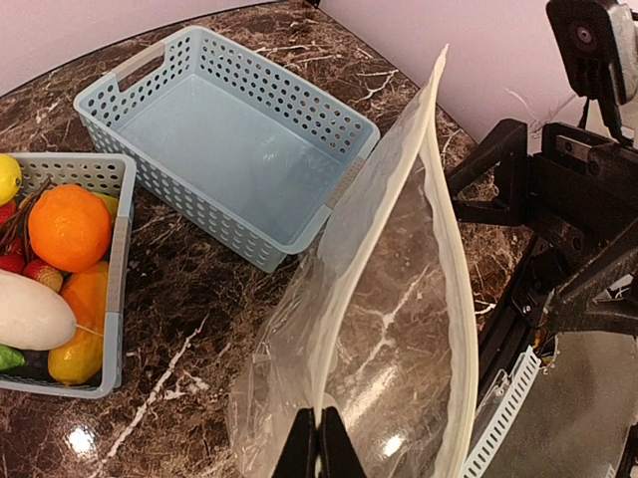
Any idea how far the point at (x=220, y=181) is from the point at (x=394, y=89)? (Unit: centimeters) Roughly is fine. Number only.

39

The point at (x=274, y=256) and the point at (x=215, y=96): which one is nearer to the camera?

point at (x=274, y=256)

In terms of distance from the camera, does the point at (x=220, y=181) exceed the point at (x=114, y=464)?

yes

